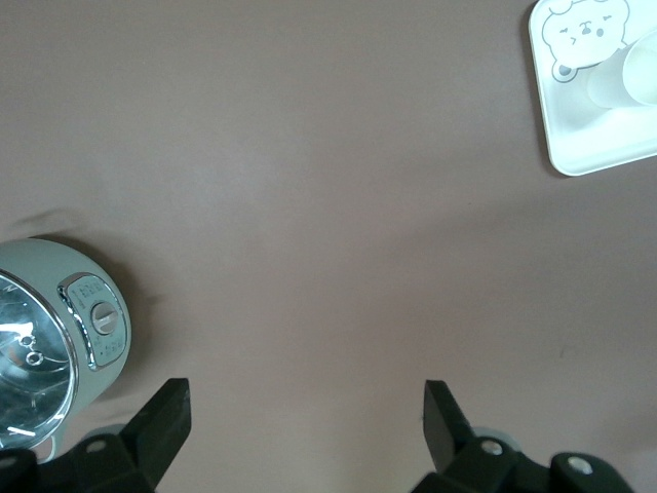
How far into the scene is the spot at (185, 138), counting from the camera?
a) 32cm
b) 53cm
b
What's the range from the camera to the spot at (320, 350)?
a) 30cm
b) 58cm
c) 16cm
d) 8cm
b
How far from the camera would you say the tray at (584, 150) is?
a) 51cm
b) 79cm
c) 21cm
d) 32cm
a
How far from the camera would you say the spot at (579, 42) is?
a) 48cm
b) 100cm
a
depth of the spot at (175, 403)
a) 3cm
b) 14cm
c) 7cm
b
Could you estimate how far the spot at (627, 317) is from the camera?
a) 38cm
b) 55cm
c) 79cm
b
